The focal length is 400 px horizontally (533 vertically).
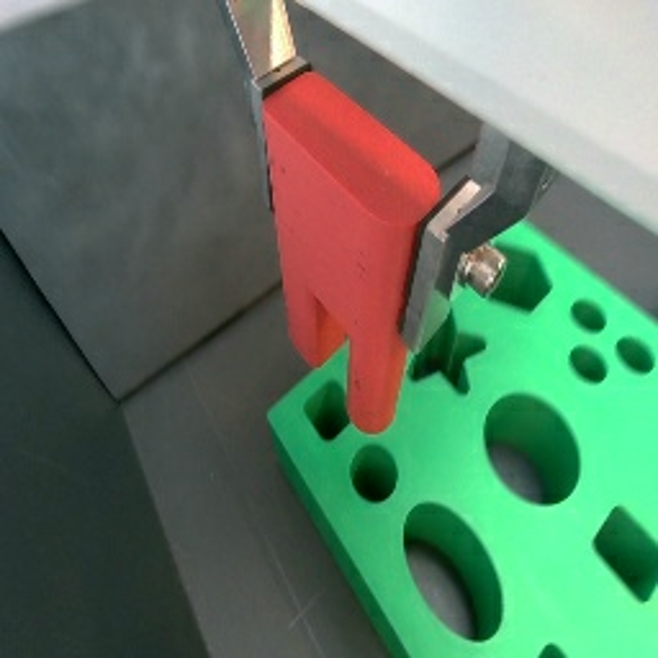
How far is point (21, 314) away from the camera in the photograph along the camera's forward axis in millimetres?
255

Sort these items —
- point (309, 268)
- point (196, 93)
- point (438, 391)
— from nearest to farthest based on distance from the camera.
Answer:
point (309, 268), point (438, 391), point (196, 93)

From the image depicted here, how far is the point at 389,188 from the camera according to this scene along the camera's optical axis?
11.2cm

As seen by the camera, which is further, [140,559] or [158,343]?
[158,343]

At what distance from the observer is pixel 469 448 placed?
0.230m

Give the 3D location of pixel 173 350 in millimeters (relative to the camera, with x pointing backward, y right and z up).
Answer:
(-326, -120, -12)

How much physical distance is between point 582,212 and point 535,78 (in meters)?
0.400

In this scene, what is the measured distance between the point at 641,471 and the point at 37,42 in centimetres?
43.2

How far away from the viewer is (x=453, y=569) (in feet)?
0.803

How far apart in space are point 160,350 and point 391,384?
22.4 cm

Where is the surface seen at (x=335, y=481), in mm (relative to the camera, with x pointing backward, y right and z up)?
(-226, 8, -63)

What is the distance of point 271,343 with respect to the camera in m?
0.336

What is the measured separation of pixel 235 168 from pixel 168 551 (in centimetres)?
22.6

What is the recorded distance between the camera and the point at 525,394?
0.806 ft

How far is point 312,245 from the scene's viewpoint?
143 millimetres

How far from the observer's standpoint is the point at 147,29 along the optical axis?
12.04 inches

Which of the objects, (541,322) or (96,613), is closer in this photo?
(96,613)

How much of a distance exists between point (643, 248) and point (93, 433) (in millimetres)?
465

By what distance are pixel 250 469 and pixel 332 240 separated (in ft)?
0.621

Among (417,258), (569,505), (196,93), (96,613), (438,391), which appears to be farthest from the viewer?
(196,93)

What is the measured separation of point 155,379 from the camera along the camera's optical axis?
1.067 feet

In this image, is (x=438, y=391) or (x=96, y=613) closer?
(x=96, y=613)

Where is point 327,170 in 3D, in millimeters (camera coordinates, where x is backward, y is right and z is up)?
(-117, 2, 35)
